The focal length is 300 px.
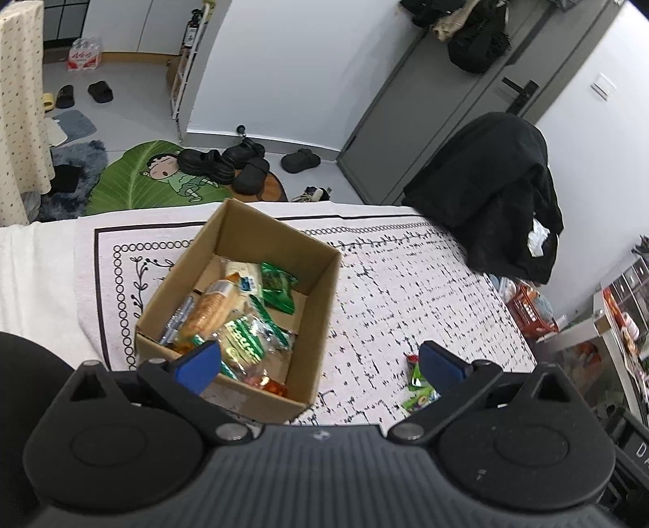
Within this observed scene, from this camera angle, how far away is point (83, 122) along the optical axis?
0.980 m

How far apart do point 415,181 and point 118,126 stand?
4.423 ft

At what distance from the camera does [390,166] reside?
4.745ft

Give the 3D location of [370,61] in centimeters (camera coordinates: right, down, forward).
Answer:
(25.3, -104.4, 123.0)

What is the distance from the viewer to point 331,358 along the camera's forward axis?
0.375 meters

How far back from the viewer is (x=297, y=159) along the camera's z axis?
1464mm

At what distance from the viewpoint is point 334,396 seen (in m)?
0.343

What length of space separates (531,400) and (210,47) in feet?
4.431

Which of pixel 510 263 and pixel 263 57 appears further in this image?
pixel 263 57

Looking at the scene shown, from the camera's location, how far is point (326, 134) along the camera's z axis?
155.4 cm

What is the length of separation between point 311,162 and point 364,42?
2.306 ft

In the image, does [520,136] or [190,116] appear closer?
[520,136]

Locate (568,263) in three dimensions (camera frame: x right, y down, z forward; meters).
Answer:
(0.894, -0.028, 0.811)

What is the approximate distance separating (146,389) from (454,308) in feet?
1.872

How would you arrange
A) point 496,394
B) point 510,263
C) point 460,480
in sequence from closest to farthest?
point 460,480 → point 496,394 → point 510,263

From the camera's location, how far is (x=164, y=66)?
1.617 m

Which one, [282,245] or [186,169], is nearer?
[282,245]

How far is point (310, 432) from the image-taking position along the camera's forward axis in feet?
0.198

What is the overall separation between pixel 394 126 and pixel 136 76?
65.70 inches

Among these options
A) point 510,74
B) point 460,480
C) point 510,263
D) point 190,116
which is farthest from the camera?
point 190,116

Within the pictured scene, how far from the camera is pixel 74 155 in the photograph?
2.800 feet

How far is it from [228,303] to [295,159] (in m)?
1.314

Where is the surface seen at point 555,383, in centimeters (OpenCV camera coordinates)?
(7.6, 3.6, 7.0)
